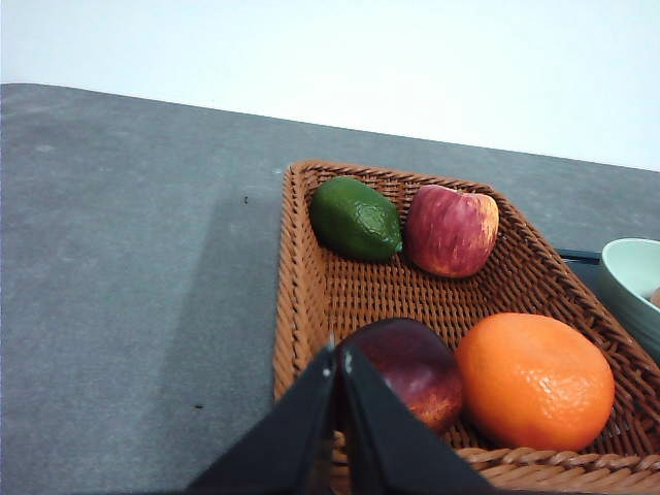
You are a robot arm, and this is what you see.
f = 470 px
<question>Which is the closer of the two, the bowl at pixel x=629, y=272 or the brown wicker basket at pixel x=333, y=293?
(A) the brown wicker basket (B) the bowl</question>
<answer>A</answer>
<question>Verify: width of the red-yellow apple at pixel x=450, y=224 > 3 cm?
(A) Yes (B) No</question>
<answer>A</answer>
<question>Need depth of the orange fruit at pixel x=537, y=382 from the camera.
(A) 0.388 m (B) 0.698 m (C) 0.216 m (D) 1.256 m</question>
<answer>C</answer>
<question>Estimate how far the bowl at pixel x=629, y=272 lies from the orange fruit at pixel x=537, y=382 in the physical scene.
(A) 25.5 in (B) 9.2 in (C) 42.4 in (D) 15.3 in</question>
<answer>B</answer>
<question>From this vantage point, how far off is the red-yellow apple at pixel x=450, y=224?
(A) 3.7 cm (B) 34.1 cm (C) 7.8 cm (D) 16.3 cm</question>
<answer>B</answer>
